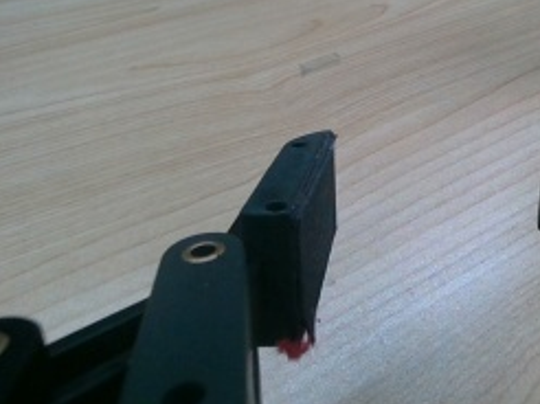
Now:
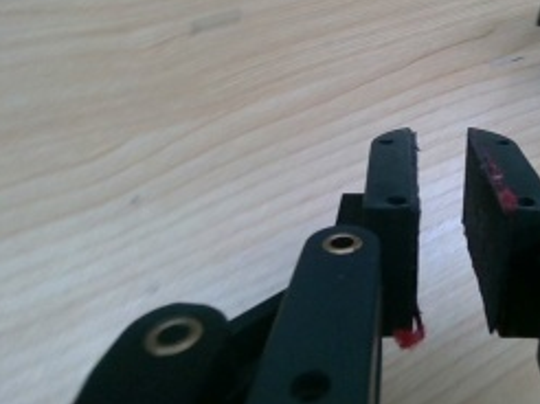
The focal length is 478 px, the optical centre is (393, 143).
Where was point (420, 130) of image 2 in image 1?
[520, 143]
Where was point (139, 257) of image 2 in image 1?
hidden
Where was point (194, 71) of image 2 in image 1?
[313, 105]
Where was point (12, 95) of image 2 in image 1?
[166, 133]
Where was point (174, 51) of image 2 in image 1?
[292, 90]
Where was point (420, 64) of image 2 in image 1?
[504, 89]
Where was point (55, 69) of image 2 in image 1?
[196, 110]
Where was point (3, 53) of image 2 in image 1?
[148, 100]
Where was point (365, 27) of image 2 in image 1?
[449, 61]
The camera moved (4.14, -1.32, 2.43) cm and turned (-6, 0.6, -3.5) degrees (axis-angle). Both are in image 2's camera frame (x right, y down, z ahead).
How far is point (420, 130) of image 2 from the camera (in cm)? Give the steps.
Match in image 1: (520, 143)
Lens distortion: small
With the camera's turn undone = (520, 143) rotated by (6, -0.6, 3.5) degrees = (517, 101)
Disparity in x = 517 - 420 = 97 px
Pixels from centre = 517 - 393 = 124 px
Depth = (focal length · move right - pixels from centre · move ahead) / disparity = (478 · 4.14 - 124 · 2.43) / 97 = (1978.92 - 301.32) / 97 = 1677.6 / 97 = 17.3 cm
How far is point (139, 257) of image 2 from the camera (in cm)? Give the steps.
Match in image 1: hidden, so can't triangulate
Estimated depth ≈ 13.3 cm
